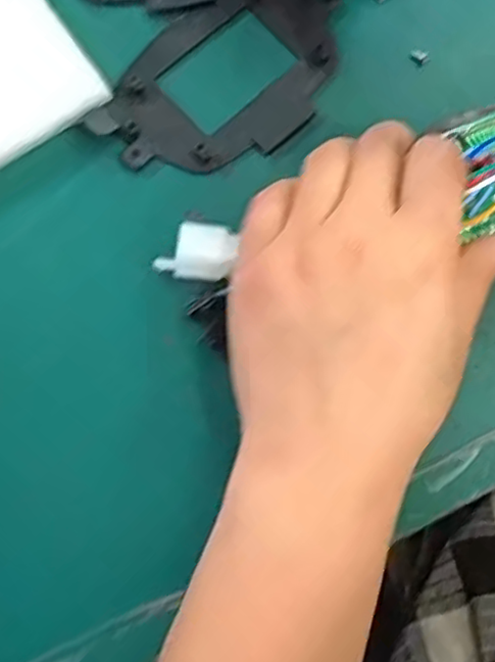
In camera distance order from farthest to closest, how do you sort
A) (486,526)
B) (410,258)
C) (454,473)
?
(486,526), (454,473), (410,258)

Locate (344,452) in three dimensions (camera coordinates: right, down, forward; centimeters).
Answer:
(3.1, 3.6, 20.6)

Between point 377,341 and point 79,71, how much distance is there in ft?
0.552

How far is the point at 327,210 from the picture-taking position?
217 mm

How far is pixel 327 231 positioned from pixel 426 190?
3.6cm

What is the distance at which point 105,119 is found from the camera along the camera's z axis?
269 mm

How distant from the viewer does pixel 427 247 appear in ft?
0.671

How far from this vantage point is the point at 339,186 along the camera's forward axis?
221mm

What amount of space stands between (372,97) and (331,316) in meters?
0.118

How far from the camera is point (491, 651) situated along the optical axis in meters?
0.321

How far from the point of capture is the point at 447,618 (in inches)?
13.58

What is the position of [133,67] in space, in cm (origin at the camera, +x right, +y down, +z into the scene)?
(-4.7, -11.0, 27.4)

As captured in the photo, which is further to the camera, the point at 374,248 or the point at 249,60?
the point at 249,60

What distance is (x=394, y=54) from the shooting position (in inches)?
10.90

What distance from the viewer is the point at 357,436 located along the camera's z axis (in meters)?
0.206

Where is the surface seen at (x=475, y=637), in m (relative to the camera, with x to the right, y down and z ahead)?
(0.113, 0.148, 0.330)

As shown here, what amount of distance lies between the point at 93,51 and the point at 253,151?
0.079 meters

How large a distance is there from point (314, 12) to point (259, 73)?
37 mm

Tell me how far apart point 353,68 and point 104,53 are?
10.5 centimetres

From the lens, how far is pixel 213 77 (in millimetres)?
276

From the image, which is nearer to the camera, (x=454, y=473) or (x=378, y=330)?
(x=378, y=330)

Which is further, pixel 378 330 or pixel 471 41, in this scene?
pixel 471 41

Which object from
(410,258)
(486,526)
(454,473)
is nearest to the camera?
(410,258)
